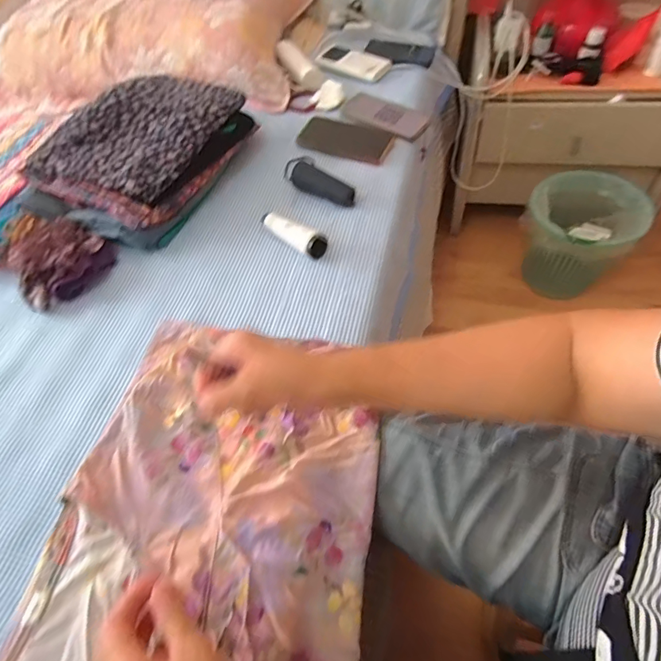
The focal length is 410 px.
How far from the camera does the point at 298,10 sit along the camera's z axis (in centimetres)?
91.6

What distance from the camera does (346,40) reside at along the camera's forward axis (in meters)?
0.916

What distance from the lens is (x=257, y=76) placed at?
771 mm

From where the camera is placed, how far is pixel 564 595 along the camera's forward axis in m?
0.394

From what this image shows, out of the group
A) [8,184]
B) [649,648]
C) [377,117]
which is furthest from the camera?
[377,117]

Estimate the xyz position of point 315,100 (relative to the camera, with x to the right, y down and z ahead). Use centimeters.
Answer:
(-2.8, -43.7, 77.9)

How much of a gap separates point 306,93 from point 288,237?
0.382 m

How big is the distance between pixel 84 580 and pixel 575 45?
1.382m

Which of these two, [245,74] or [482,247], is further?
[482,247]

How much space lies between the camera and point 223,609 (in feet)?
1.188

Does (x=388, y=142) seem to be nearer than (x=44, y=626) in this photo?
No

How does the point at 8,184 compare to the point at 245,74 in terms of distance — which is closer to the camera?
the point at 8,184

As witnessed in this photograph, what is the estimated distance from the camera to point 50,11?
83.1 centimetres

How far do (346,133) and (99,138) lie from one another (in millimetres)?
393

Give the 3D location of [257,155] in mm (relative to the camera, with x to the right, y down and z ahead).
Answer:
(-127, -303, 712)

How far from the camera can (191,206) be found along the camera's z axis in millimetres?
638

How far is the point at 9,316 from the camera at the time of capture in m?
0.549

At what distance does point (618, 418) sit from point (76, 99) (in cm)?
108.4

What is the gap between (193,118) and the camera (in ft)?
2.078

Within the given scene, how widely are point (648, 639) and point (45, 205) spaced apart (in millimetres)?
783

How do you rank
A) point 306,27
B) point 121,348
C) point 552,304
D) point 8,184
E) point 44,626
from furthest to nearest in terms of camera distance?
point 552,304 → point 306,27 → point 8,184 → point 121,348 → point 44,626

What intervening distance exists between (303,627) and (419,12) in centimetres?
115.3

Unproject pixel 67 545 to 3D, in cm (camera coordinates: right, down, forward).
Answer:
(-24.9, 20.4, 38.9)
